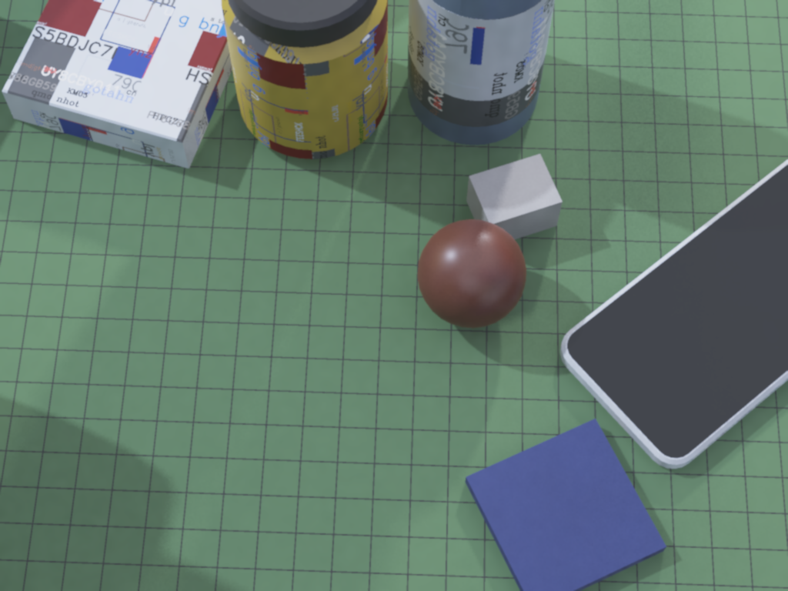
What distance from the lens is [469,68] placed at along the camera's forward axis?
572 millimetres

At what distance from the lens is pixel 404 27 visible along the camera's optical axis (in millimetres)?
649

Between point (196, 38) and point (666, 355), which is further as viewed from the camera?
point (196, 38)

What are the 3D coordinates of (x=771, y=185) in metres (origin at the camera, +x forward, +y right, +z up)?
(0.607, 0.157, 0.046)

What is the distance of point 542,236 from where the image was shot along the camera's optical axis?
23.86 inches

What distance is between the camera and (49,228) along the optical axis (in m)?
0.61

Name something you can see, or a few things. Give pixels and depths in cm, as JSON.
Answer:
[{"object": "tile", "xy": [565, 512], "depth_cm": 55.0}, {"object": "ball", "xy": [472, 273], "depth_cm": 55.4}]

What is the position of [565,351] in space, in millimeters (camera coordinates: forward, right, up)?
(576, 68, -22)

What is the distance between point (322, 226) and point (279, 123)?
0.05 m

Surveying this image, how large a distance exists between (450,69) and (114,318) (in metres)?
0.17

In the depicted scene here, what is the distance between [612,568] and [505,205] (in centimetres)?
14.9

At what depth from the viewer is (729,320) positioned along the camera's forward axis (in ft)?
1.91

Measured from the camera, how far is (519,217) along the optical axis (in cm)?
58.8

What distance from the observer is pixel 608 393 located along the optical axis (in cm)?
56.8

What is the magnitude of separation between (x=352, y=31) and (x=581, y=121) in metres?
0.13

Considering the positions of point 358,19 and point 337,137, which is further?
point 337,137

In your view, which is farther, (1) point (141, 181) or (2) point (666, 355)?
(1) point (141, 181)

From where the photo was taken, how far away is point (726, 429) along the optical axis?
565 mm
